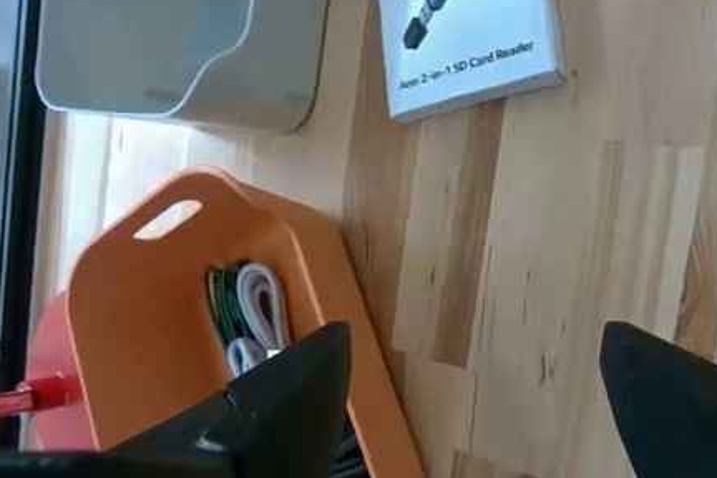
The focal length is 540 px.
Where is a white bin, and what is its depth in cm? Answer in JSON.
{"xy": [181, 34], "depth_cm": 36.2}
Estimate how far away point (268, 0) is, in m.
0.26
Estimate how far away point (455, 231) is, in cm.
26.8
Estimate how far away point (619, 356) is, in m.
0.10
